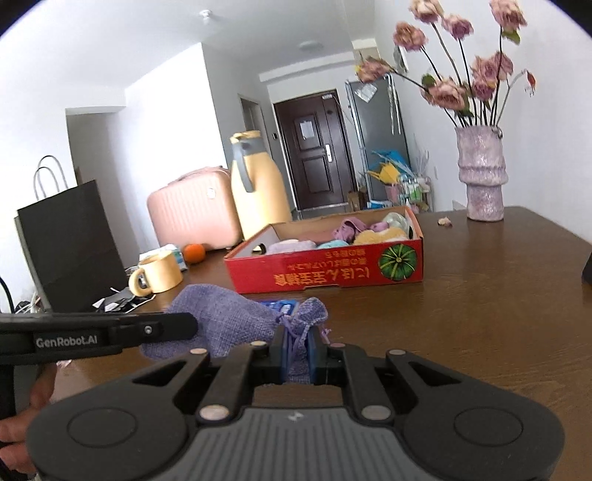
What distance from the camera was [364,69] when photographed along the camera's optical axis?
17.97 inches

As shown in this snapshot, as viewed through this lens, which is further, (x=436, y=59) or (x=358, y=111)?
(x=358, y=111)

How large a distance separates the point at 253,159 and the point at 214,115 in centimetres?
257.6

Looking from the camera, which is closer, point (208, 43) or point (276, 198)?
point (276, 198)

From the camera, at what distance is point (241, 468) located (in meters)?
0.042

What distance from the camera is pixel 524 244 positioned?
0.412 metres

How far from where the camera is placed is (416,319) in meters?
0.315

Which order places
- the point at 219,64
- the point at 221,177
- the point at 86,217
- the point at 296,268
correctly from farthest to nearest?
1. the point at 219,64
2. the point at 221,177
3. the point at 86,217
4. the point at 296,268

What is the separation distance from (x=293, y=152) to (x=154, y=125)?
8.640 ft

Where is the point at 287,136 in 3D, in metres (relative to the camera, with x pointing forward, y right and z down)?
(4.668, -0.173, -2.380)

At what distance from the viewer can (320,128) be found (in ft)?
14.661

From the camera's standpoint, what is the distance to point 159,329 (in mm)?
176

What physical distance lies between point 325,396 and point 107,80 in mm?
3961

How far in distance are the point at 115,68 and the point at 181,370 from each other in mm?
3724

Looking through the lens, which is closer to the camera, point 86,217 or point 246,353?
point 246,353

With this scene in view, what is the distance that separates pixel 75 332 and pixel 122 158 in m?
4.060

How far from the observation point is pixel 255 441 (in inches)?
1.95

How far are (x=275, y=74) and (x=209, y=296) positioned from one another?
5028 mm

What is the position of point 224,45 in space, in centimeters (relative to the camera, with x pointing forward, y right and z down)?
(253.7, -90.6, -275.9)

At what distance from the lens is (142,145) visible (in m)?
2.969

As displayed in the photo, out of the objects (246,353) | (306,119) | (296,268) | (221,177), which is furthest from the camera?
(306,119)

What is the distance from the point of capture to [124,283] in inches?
26.18

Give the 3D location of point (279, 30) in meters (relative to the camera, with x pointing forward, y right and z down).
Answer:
(2.431, -0.214, -2.876)
